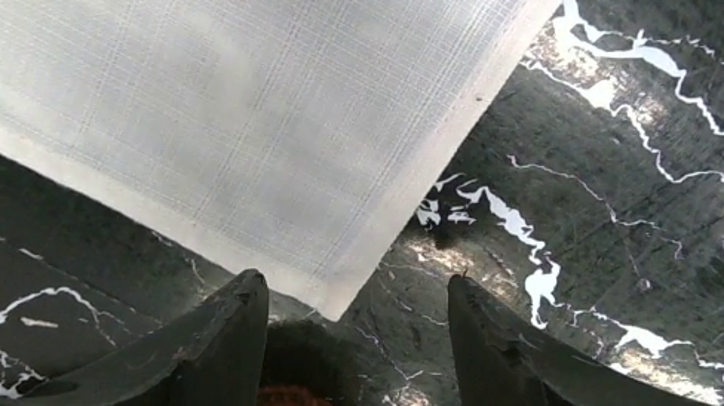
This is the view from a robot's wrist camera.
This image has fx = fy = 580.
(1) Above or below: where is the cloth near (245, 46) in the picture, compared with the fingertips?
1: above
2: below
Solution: 1: above
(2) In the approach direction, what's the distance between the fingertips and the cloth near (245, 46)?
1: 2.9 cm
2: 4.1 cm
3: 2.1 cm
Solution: 2: 4.1 cm
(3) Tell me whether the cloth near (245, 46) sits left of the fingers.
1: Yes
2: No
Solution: 1: Yes
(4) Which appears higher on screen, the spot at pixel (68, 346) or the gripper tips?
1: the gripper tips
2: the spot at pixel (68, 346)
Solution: 1: the gripper tips
